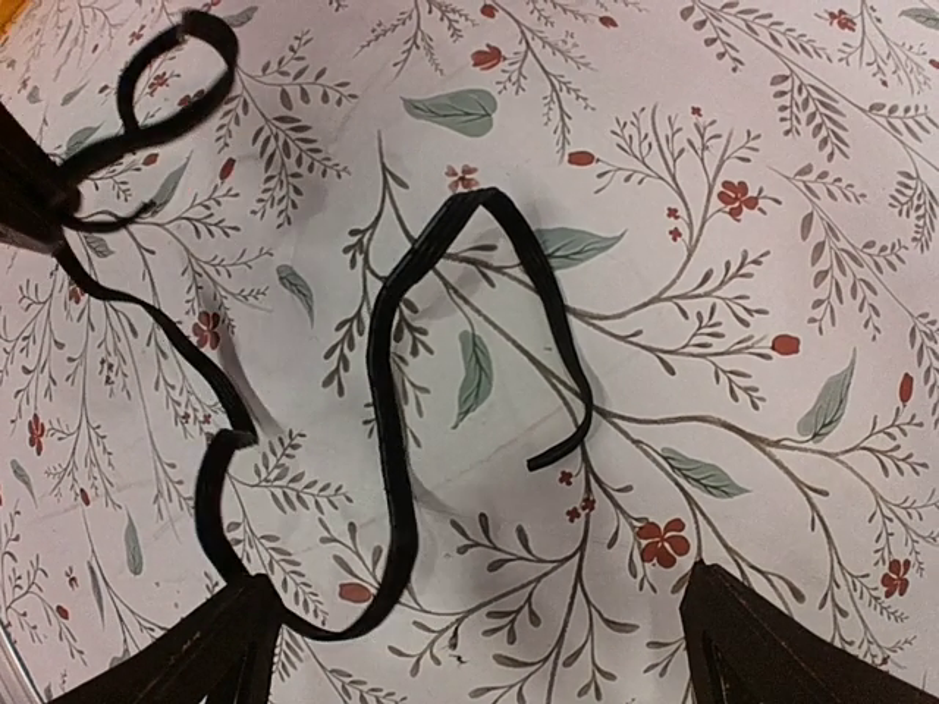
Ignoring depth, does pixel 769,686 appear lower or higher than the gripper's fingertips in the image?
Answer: lower
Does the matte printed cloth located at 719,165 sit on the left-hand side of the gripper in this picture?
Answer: no
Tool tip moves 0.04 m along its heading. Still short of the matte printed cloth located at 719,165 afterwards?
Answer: yes
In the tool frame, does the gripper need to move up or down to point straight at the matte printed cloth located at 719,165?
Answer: up
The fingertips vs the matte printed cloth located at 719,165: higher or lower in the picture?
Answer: lower
